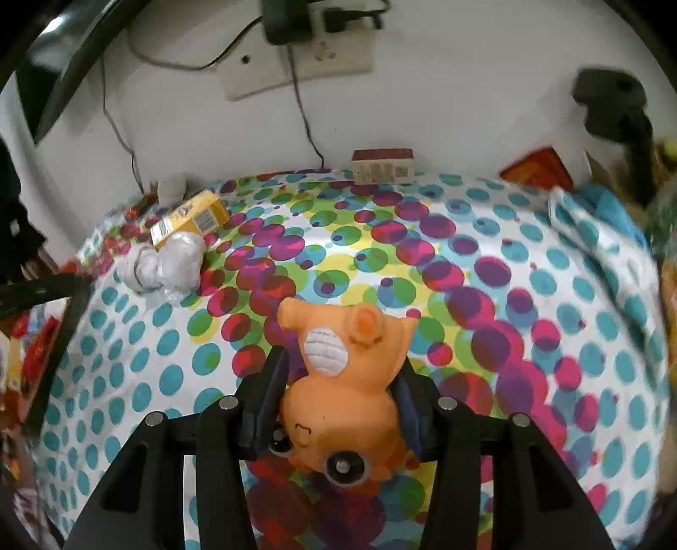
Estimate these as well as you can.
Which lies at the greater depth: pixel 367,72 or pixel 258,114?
pixel 258,114

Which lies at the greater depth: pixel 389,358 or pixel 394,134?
pixel 394,134

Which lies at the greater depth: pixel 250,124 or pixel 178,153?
pixel 178,153

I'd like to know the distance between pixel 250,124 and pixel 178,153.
approximately 17.1 cm

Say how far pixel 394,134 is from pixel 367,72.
approximately 8.2 cm

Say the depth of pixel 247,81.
approximately 23.8 cm

